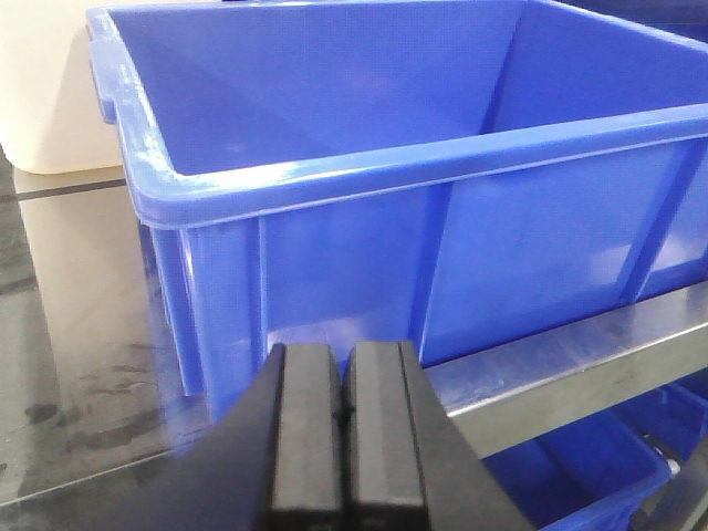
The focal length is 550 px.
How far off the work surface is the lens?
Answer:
271 millimeters
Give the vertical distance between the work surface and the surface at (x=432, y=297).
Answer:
64 millimeters
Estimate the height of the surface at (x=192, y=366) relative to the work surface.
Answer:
39 millimeters
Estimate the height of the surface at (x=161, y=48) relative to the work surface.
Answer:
131 millimeters
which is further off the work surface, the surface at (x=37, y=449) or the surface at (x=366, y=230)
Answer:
the surface at (x=366, y=230)
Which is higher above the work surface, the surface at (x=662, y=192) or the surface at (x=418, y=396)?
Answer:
the surface at (x=418, y=396)
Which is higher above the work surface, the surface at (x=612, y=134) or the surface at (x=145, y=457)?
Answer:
the surface at (x=612, y=134)
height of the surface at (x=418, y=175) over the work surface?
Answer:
151 millimeters
